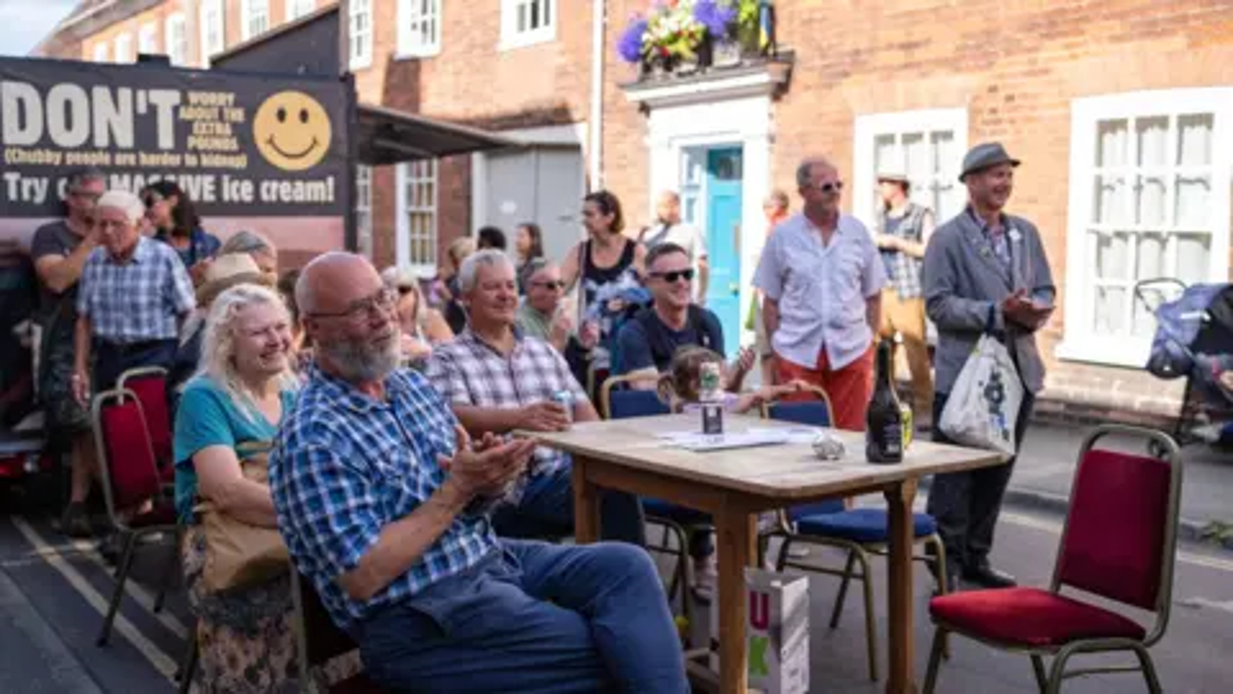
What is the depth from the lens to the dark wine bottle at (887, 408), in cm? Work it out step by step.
Opposite edges: (885, 337), (885, 464)
True size across the view ≈ 38.1 cm
Apparent size = 464 − 337 = 127 px
Focal length ≈ 1410 px
Depth = focal length × true size / apparent size = 1410 × 38.1 / 127 = 423.0 cm
